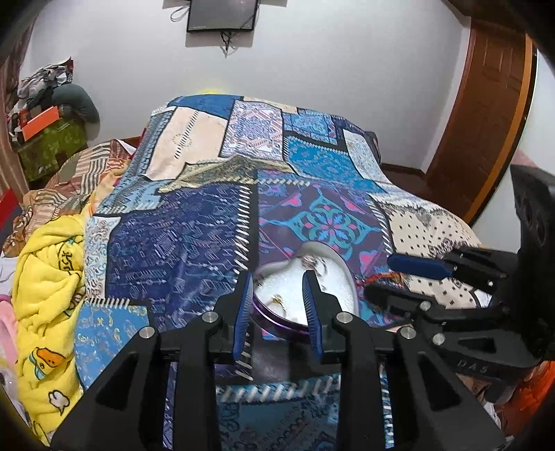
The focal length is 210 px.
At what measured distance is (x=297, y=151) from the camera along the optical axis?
1.927 feet

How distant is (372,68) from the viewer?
1150 millimetres

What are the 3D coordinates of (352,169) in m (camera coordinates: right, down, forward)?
(0.223, -0.161, 0.601)

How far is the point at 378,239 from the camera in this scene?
10.92 inches

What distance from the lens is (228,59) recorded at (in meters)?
1.011

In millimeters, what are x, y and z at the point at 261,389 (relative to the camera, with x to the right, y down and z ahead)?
(-14, 130, 130)

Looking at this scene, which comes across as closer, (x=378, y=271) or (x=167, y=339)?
(x=167, y=339)

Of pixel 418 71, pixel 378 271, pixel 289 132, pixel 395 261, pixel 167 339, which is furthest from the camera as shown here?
pixel 418 71

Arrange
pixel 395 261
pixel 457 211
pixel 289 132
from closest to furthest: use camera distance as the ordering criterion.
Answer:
pixel 395 261 < pixel 289 132 < pixel 457 211

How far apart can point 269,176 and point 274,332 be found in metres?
0.247

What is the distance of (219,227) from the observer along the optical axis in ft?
0.797

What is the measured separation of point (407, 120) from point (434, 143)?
502 millimetres

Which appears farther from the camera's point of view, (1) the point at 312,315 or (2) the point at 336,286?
(2) the point at 336,286

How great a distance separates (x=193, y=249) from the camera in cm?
21.5

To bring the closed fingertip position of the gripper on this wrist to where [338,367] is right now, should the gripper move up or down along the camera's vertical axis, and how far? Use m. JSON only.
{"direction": "down", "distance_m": 0.090}

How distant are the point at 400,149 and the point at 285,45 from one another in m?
1.391

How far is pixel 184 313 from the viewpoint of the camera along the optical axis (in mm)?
169

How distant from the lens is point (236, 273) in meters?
0.206

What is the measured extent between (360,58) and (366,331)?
168.0cm

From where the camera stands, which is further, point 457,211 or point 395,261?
point 457,211

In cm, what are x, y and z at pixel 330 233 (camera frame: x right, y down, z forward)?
(6.6, 1.3, 26.7)

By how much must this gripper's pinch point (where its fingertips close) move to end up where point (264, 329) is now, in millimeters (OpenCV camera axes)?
(-12, 57, 38)

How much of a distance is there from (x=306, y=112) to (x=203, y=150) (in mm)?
440

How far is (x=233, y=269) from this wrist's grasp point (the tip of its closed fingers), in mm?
89

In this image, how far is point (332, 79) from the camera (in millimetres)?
1206

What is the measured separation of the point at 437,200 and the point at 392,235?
203.2 centimetres

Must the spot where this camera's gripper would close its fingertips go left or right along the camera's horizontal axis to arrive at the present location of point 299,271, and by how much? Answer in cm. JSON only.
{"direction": "right", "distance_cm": 2.0}
